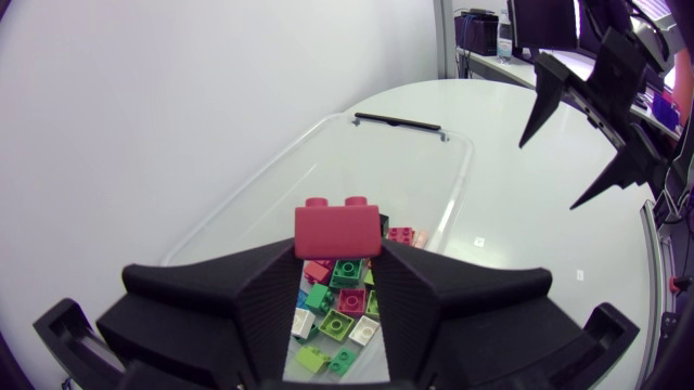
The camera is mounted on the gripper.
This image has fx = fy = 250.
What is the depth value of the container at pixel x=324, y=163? 12.1 inches.
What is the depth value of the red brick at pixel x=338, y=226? 3.3 inches.
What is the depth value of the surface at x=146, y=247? 14.4 inches.
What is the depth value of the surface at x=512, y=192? 14.4 inches.
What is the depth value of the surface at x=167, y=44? 12.3 inches.
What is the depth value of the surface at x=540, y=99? 5.9 inches.
